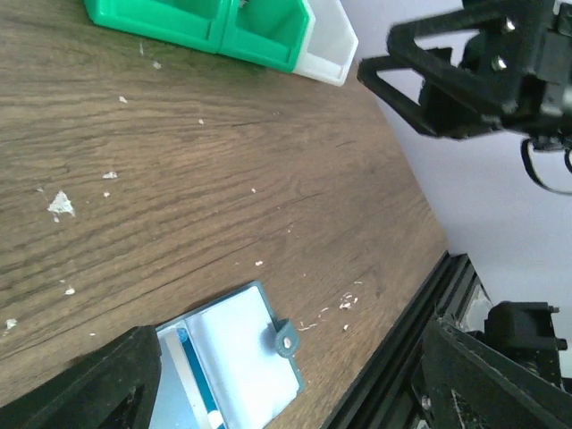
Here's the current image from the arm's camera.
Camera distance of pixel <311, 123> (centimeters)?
49.3cm
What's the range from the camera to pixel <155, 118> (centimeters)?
31.2cm
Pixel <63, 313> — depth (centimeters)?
21.1cm
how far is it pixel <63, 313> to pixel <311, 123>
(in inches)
15.0in
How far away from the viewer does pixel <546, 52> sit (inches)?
7.7in
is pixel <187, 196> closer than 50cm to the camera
yes
